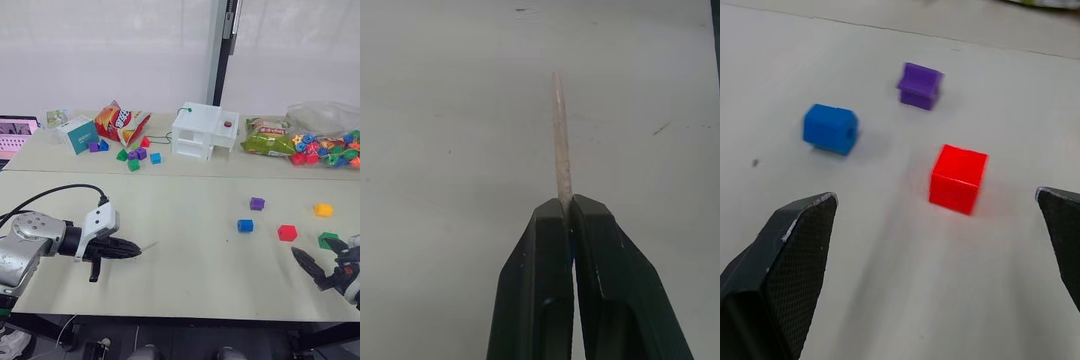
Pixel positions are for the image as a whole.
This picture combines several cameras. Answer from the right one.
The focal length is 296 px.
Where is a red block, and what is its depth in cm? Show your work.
Position in the image: (958, 178)
Opposite edges: (948, 208), (963, 148)
Size in the image = √((963 - 948)² + (208 - 148)²) = 62 px
True size ≈ 3.8 cm
Depth = focal length · true size / size in the image = 296 · 3.8 / 62 = 18.1 cm
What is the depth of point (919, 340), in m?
0.135
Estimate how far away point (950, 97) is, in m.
0.267
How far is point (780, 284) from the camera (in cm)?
6.1
